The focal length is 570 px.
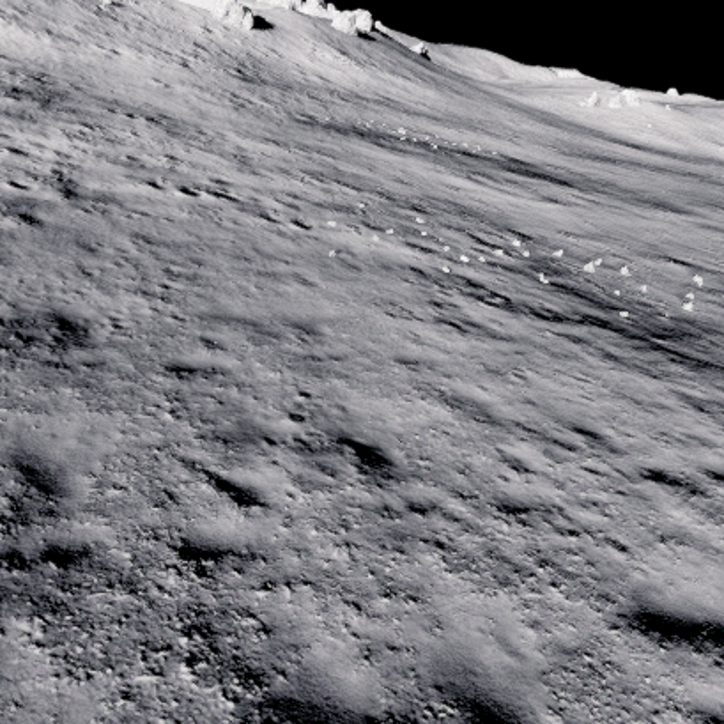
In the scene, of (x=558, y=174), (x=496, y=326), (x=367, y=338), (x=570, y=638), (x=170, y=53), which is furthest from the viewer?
(x=170, y=53)

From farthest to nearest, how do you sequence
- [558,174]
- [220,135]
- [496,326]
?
[558,174]
[220,135]
[496,326]

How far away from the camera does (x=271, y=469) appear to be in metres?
7.73

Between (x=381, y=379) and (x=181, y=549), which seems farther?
(x=381, y=379)

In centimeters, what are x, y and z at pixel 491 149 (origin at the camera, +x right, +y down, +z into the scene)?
(957, -1545, 4132)

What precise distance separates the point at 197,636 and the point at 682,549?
6303 millimetres

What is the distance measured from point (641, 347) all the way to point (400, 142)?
27.0 metres

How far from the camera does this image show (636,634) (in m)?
6.10

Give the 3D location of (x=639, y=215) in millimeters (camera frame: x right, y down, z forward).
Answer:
(14674, -7702, 29051)

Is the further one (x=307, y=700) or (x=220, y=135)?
(x=220, y=135)

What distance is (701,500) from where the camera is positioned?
8.43 meters

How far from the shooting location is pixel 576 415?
33.4 ft

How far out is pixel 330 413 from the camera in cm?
915

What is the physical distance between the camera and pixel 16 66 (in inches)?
1293

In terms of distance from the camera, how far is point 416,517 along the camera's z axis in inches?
287

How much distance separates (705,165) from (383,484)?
71887 millimetres

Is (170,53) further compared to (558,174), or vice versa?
(170,53)

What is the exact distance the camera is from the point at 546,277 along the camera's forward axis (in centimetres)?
1719

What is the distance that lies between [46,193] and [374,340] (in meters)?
11.0

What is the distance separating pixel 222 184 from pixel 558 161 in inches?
1199

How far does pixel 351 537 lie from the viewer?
6835mm

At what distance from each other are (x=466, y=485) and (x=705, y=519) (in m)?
3.67

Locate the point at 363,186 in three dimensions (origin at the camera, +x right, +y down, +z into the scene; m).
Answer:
(0.17, -7.17, 23.60)
